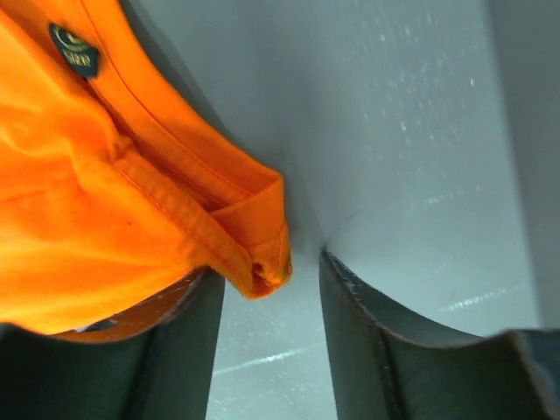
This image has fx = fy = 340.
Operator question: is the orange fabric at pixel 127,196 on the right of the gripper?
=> nope
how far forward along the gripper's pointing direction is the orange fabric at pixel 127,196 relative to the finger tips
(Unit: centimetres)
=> 0.8
